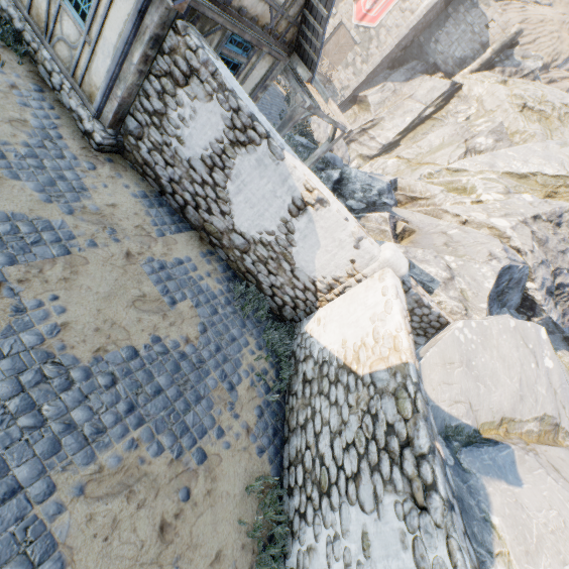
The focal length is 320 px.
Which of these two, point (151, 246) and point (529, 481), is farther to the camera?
point (151, 246)

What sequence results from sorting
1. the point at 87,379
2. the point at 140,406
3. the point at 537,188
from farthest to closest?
1. the point at 537,188
2. the point at 140,406
3. the point at 87,379

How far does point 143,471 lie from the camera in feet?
14.7

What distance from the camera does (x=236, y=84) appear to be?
620 cm

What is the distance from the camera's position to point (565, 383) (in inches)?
310

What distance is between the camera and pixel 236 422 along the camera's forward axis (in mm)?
5863

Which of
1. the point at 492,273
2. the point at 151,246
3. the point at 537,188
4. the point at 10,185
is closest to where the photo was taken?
the point at 10,185

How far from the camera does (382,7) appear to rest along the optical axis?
3147cm

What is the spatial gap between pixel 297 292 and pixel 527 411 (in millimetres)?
5489

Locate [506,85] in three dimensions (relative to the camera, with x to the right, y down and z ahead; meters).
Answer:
(20.22, -18.08, 29.55)

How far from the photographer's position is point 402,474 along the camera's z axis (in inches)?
171

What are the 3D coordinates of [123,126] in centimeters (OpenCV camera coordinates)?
(-347, -341, 709)

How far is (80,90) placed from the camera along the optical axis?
22.5ft

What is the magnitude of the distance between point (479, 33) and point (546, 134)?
13.2 m

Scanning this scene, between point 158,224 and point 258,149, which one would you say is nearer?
point 258,149

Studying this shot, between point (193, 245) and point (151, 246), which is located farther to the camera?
point (193, 245)

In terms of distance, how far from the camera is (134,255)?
6.26m

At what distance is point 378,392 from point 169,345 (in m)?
3.70

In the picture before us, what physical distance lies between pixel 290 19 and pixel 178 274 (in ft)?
21.4

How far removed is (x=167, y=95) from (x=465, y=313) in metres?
9.09

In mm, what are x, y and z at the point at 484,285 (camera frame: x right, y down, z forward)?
(6276, 23, 10050)

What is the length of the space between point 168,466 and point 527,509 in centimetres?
515

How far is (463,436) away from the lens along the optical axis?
5.60 m
